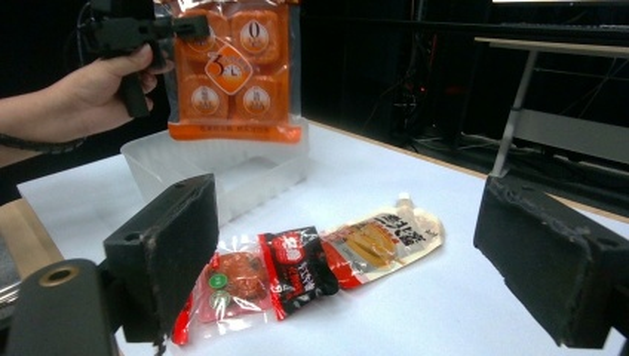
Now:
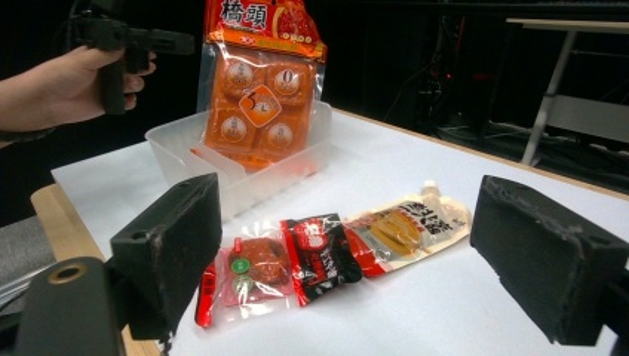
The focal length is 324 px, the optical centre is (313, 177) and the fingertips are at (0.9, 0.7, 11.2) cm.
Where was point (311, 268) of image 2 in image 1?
[289, 282]
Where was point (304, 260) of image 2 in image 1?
[282, 273]
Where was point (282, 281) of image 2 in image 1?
[260, 295]
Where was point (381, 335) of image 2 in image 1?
[359, 347]
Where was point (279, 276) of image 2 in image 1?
[257, 291]
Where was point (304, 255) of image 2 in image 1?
[282, 269]
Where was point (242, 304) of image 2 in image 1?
[219, 320]
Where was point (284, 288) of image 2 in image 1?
[262, 302]
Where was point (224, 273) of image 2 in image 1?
[201, 289]
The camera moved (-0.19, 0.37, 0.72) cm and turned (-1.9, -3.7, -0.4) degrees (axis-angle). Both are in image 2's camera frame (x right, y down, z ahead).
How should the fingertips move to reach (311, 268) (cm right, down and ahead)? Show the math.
Same point in image 1: (289, 282)
Lens distortion: small
Corrected for the turn = (289, 282) rotated by (1.9, 3.7, 0.4) degrees = (309, 270)
Shift in x = 309 - 311 = -2 px, too small to triangulate
Depth by eye ~ 31.4 cm
Right of the camera = (x - centre x) * depth / focal length = (311 - 313) * 31.4 / 324 = -0.2 cm
Down from the camera = (y - centre y) * depth / focal length = (268 - 177) * 31.4 / 324 = 8.8 cm
Offset = (right, down, depth) - fingertips = (-0.2, 8.8, 31.4) - (0.9, 0.7, 11.2) = (-1.1, 8.1, 20.2) cm
Would the fingertips close on that exact spot? no
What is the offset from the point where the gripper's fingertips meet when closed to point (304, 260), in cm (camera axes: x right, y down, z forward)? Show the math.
Same point in image 1: (282, 273)
Lens distortion: small
Corrected for the turn = (282, 273) rotated by (1.9, 3.7, 0.4) degrees = (303, 261)
Shift in x = 303 - 304 = -1 px, too small to triangulate
Depth by eye ~ 32.1 cm
Right of the camera = (x - centre x) * depth / focal length = (304 - 313) * 32.1 / 324 = -0.9 cm
Down from the camera = (y - centre y) * depth / focal length = (260 - 177) * 32.1 / 324 = 8.2 cm
Offset = (right, down, depth) - fingertips = (-0.9, 8.2, 32.1) - (0.9, 0.7, 11.2) = (-1.8, 7.5, 20.9) cm
Would the fingertips close on that exact spot? no
